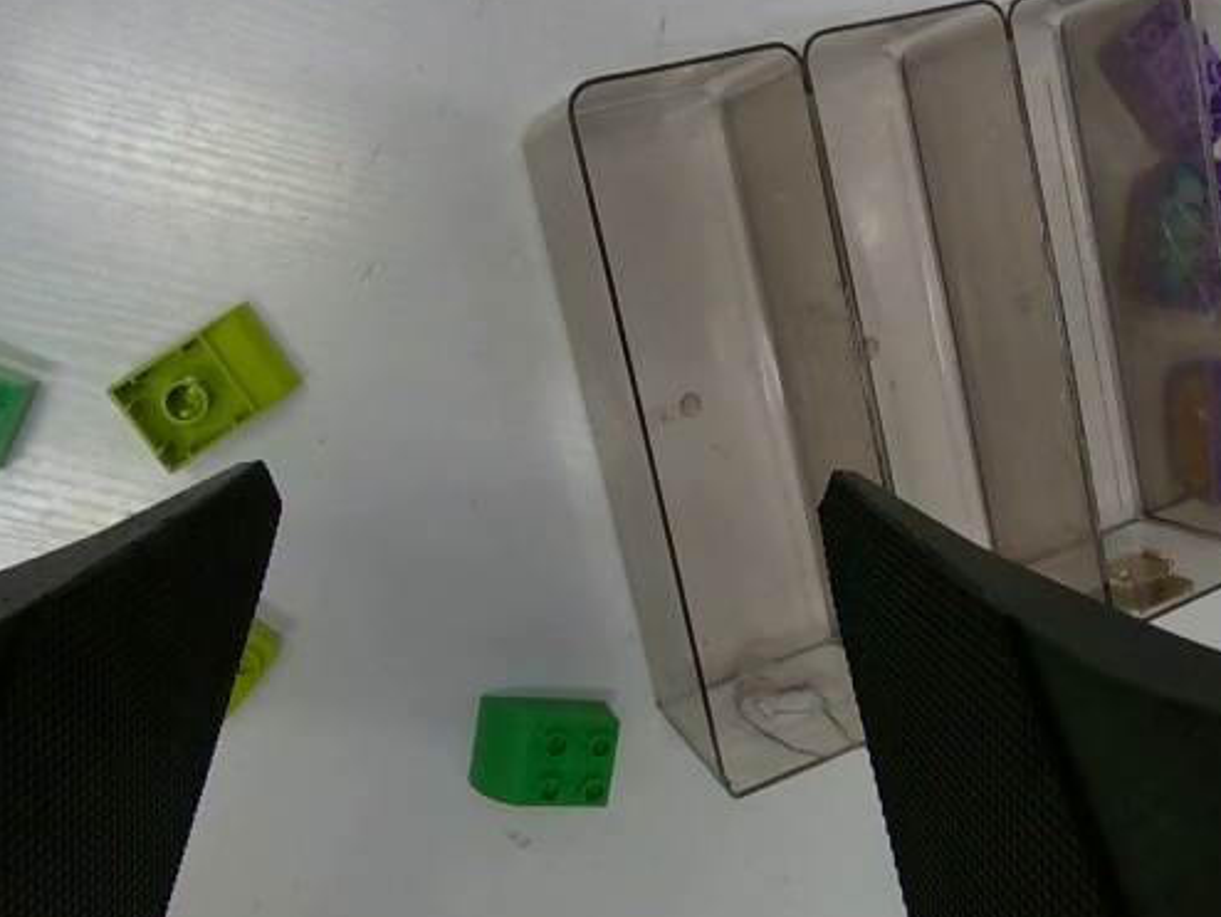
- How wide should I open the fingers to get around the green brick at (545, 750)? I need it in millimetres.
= 35
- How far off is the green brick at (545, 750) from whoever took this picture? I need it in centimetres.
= 32.8
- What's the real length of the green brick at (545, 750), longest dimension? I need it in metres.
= 0.050
